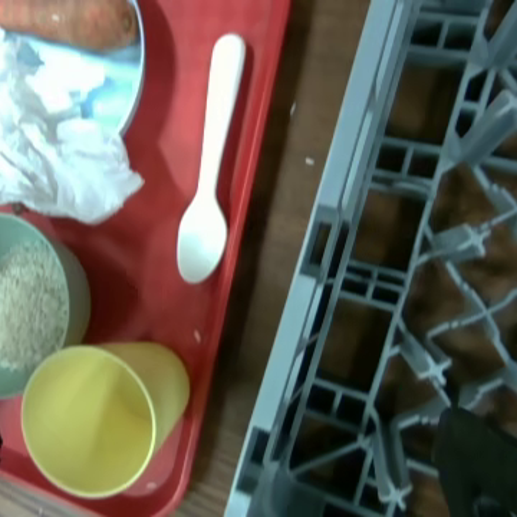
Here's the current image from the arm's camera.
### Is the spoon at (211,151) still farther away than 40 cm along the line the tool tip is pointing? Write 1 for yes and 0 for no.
0

